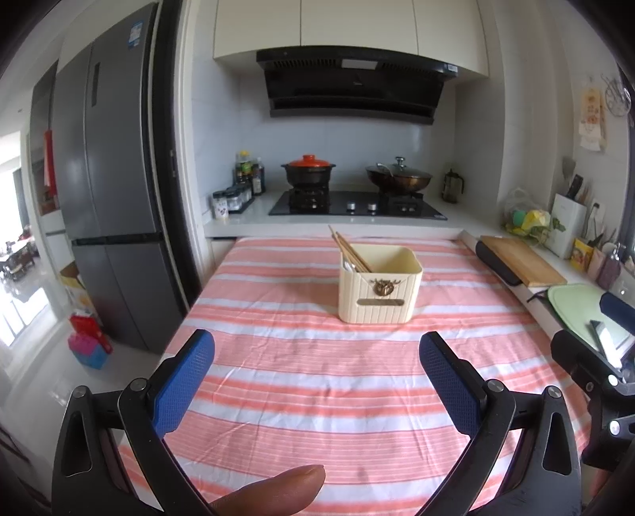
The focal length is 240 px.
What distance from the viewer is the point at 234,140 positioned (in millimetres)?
1145

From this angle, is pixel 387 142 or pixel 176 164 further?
pixel 387 142

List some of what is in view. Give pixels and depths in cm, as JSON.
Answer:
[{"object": "striped tablecloth", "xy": [302, 397], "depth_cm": 34.6}]

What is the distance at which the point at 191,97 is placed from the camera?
0.65 metres

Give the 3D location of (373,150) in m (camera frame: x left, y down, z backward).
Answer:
(-0.327, -0.634, -1.260)

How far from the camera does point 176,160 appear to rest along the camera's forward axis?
695 mm

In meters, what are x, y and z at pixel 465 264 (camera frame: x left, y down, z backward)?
(-0.498, 0.007, -0.704)

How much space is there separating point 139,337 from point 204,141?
3.896 ft

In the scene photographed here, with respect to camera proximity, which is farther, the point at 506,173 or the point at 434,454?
the point at 506,173

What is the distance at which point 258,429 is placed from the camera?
29.1cm

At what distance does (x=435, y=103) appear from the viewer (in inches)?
38.15

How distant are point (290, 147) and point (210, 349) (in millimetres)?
1358

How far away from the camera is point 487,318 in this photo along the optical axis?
1.562 feet

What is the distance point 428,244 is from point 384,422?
696mm

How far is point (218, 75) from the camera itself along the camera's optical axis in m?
0.81

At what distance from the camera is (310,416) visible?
31.4cm

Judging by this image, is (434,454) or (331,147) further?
(331,147)

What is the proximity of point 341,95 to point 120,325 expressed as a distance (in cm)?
182.5
